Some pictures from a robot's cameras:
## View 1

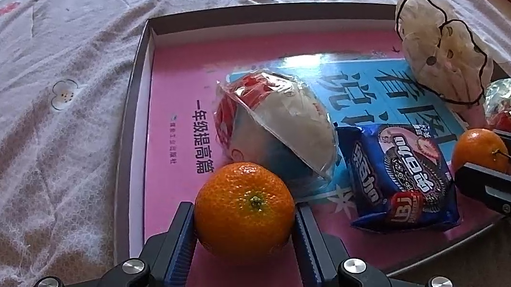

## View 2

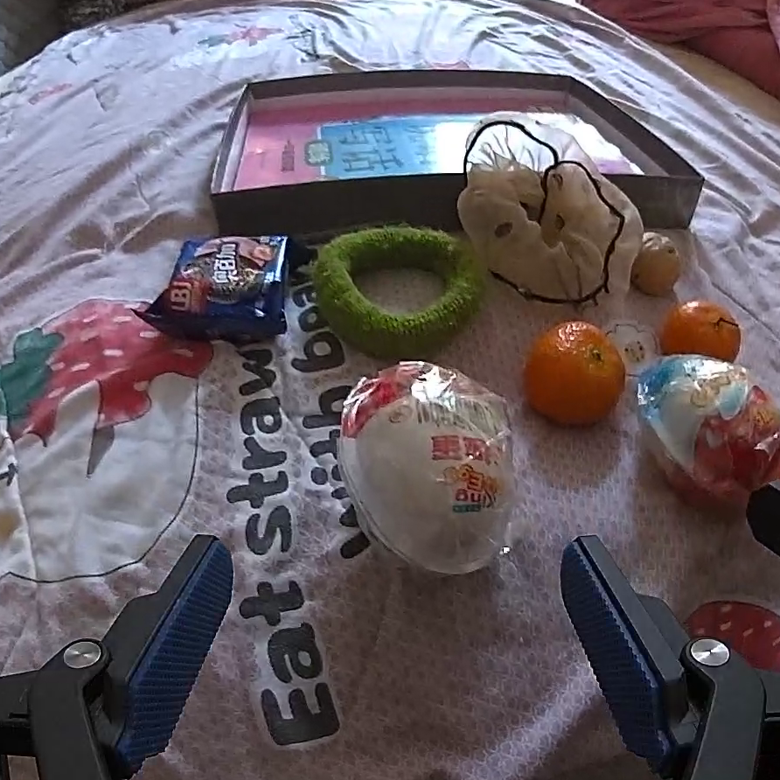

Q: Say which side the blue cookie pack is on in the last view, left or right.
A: Left
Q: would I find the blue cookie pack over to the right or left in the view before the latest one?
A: Right
